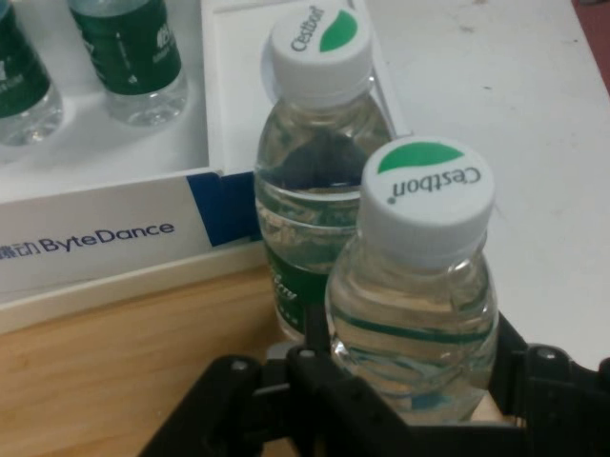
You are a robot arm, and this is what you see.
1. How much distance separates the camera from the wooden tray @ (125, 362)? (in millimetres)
about 323 mm
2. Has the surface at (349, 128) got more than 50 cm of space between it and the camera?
no
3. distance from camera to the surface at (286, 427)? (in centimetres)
about 13.3 cm
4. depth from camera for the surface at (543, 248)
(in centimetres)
about 34.8 cm
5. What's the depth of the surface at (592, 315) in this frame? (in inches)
about 12.6 in
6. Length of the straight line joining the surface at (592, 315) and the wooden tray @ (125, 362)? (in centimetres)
about 25.9 cm
